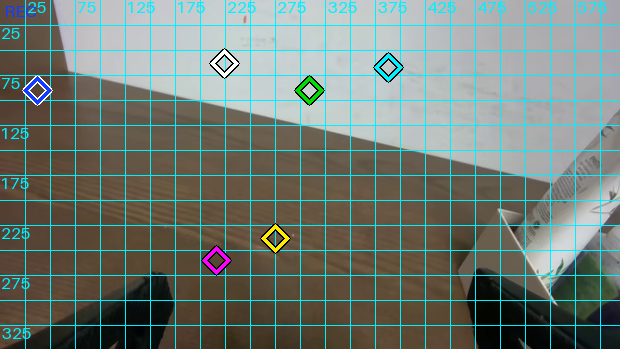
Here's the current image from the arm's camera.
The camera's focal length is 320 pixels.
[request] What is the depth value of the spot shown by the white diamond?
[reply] approximately 22.9 in
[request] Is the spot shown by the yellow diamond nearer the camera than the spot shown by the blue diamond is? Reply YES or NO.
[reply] YES
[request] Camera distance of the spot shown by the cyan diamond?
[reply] approximately 21.6 in
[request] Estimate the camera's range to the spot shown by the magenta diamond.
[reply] approximately 12.1 in
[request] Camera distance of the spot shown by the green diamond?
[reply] approximately 23.1 in
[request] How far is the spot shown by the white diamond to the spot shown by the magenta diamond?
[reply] approximately 16.0 in
